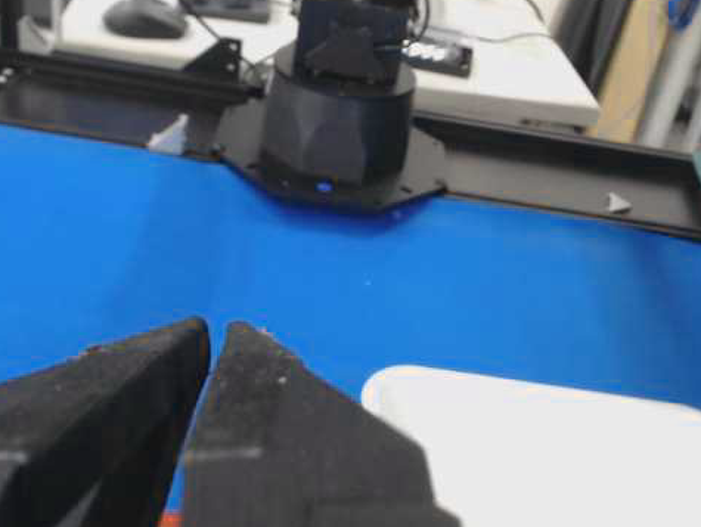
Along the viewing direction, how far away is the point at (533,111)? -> approx. 112.4 cm
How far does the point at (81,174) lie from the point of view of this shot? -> approx. 74.0 cm
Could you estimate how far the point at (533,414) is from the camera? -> approx. 54.7 cm
